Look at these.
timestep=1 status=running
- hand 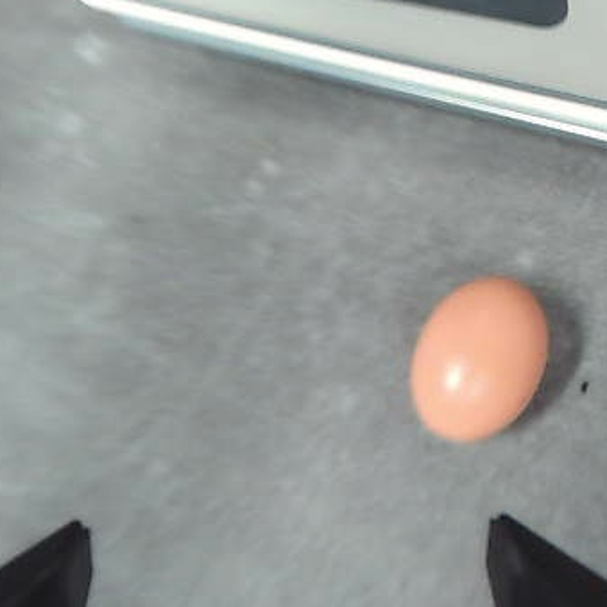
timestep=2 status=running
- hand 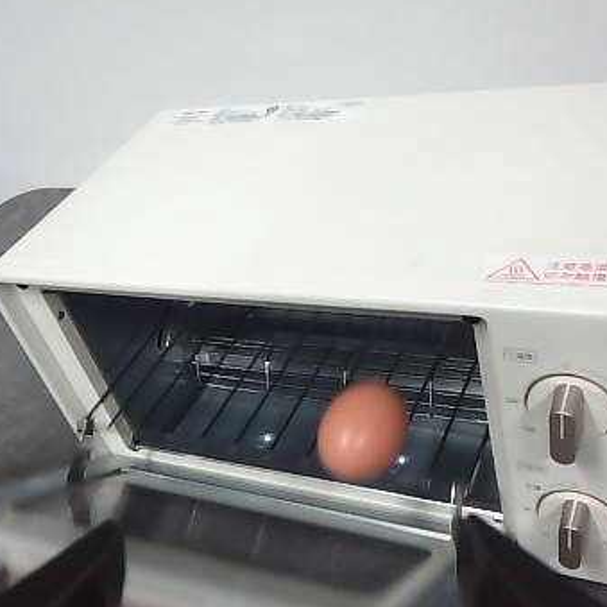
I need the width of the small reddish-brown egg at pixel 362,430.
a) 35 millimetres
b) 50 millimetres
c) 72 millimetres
b
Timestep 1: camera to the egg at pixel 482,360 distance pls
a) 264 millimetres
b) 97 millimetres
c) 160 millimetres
a
